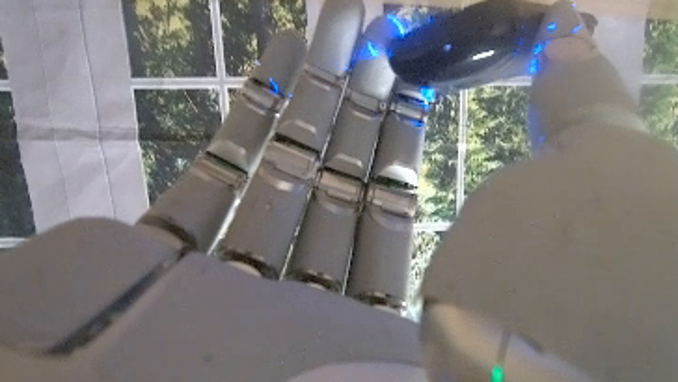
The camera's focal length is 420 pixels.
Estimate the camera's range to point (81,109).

574 mm.

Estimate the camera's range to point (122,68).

558 mm.

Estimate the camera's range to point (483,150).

570 mm.

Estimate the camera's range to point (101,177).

595 mm.

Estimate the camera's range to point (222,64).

553 mm.

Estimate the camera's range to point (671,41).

535 mm.

